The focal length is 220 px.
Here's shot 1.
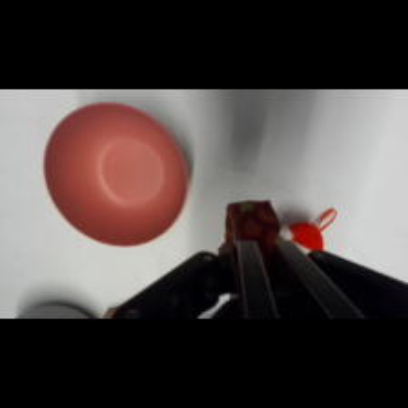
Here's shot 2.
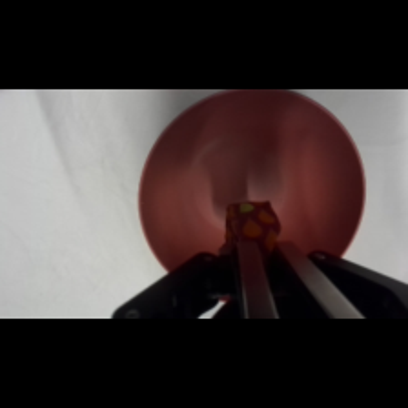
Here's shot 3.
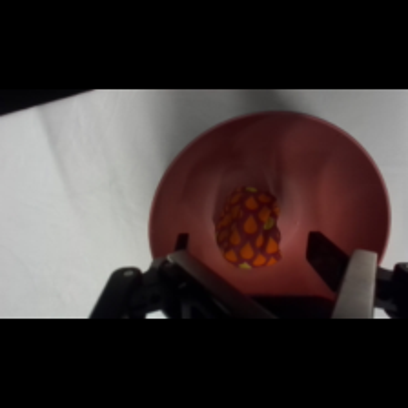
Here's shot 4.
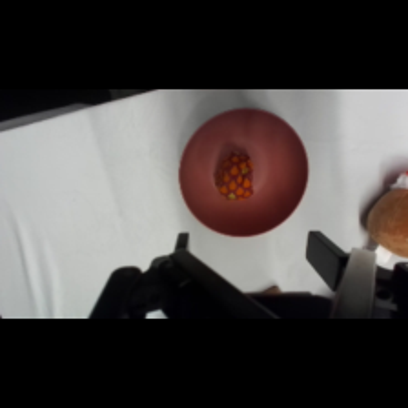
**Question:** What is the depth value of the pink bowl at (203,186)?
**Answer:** 347 millimetres

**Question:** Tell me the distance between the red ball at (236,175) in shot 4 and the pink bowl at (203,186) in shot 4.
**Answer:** 66 millimetres

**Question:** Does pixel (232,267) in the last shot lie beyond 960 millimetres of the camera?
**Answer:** No

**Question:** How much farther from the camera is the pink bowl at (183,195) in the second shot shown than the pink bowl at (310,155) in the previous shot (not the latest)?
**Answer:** 44 millimetres

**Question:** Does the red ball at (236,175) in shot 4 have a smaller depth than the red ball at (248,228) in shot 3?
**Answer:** No

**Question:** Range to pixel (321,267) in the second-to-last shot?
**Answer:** 129 millimetres

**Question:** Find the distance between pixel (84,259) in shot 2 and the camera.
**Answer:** 254 millimetres

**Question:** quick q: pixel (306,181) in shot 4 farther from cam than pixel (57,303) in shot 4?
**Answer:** No

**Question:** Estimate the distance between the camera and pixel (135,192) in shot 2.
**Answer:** 230 millimetres

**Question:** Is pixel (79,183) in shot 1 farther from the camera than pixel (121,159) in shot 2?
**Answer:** Yes

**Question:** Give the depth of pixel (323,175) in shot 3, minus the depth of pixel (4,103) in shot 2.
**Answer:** -28 millimetres

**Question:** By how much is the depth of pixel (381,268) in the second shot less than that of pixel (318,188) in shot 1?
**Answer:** 74 millimetres

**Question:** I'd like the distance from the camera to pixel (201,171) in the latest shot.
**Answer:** 344 millimetres

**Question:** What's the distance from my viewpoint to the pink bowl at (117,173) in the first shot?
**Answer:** 318 millimetres

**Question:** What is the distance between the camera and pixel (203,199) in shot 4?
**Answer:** 340 millimetres

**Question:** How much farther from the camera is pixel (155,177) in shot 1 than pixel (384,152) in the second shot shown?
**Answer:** 108 millimetres

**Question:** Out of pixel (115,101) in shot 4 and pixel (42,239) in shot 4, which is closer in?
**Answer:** Pixel (115,101) in shot 4

